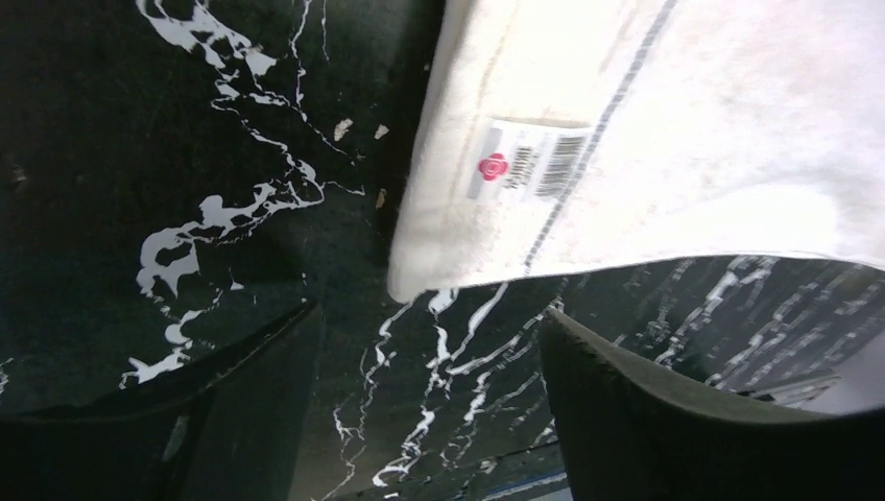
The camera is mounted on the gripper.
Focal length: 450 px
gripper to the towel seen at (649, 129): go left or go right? Right.
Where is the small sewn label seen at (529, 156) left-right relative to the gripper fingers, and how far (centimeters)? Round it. Right 3 cm.
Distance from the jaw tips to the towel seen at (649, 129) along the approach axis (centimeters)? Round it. 6 cm.
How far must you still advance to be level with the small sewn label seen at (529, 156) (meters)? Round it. 0.03 m.
